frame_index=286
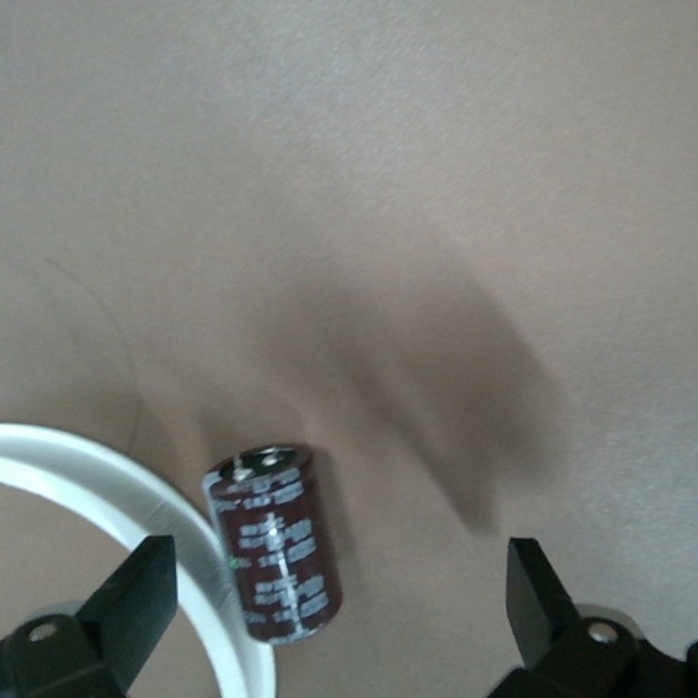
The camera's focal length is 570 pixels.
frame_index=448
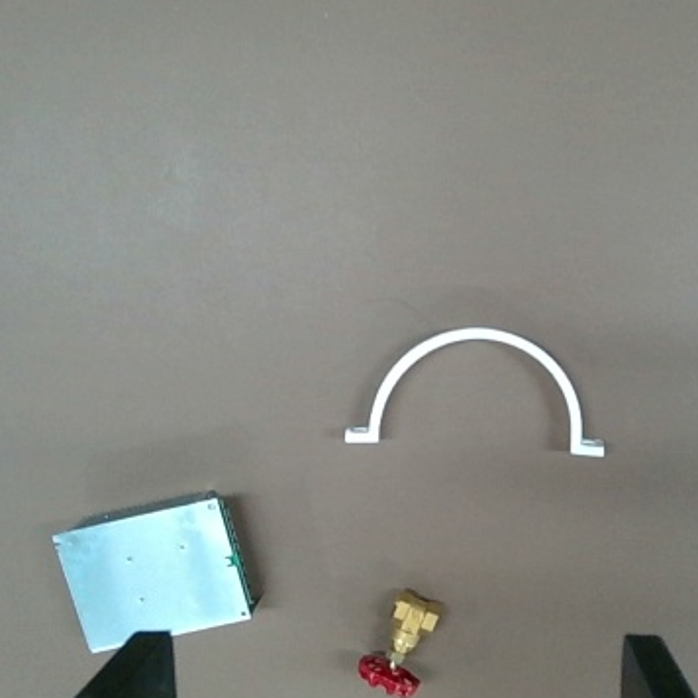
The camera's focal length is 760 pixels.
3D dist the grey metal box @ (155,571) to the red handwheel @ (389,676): 19.8 centimeters
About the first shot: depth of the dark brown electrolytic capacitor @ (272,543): 14.2 centimeters
